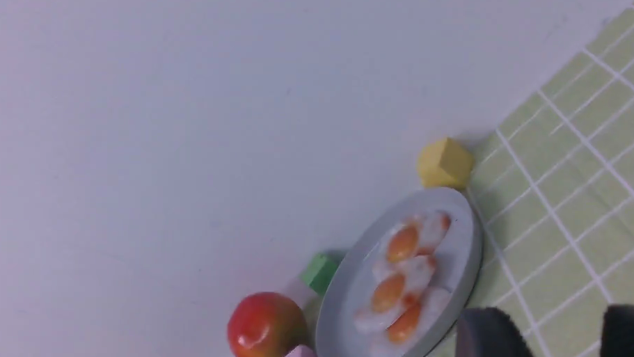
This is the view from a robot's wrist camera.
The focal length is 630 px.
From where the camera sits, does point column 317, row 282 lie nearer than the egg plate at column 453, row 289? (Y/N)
N
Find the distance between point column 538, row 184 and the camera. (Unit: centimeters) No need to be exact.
about 48 cm
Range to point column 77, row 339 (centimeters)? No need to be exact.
about 69 cm
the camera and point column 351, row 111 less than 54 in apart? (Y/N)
Y
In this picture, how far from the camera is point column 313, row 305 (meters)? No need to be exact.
about 0.65 m
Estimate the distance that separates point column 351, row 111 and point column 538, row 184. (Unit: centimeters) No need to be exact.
about 18 cm
